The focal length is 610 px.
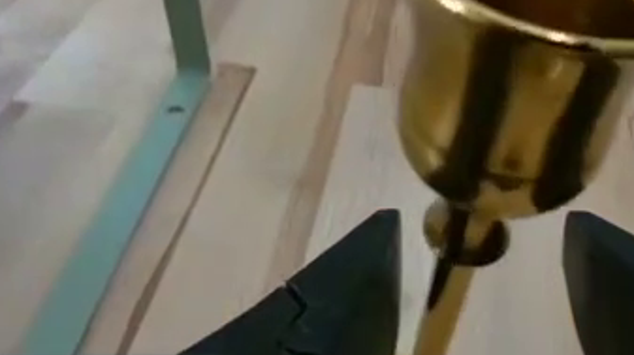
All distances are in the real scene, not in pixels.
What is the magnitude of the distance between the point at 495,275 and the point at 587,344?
140 millimetres

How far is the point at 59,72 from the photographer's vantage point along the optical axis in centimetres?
29.6

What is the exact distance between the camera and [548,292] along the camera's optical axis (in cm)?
22.2

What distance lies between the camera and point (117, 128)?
273 millimetres

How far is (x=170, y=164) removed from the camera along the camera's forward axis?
0.260m

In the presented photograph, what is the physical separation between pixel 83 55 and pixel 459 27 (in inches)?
11.01

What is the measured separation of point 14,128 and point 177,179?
0.072 metres

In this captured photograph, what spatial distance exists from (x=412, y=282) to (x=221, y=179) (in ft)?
0.288

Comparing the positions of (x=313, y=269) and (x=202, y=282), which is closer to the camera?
(x=313, y=269)

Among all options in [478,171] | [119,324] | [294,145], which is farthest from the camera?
[294,145]

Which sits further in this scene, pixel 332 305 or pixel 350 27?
pixel 350 27

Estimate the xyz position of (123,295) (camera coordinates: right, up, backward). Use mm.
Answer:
(-63, -39, -221)

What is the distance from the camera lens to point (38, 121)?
27.4 cm

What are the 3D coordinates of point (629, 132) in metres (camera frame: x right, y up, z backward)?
(0.155, 0.022, -0.281)

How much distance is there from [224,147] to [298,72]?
0.060 meters

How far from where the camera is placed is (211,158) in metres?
0.263

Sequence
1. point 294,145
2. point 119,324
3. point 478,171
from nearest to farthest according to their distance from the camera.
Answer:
point 478,171 → point 119,324 → point 294,145

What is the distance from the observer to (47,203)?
0.805 feet

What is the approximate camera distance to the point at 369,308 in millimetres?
79

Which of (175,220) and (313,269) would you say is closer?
(313,269)

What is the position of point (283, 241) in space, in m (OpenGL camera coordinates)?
(-0.011, -0.023, -0.236)

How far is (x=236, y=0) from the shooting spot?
0.340 meters

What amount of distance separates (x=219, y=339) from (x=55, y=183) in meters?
0.205
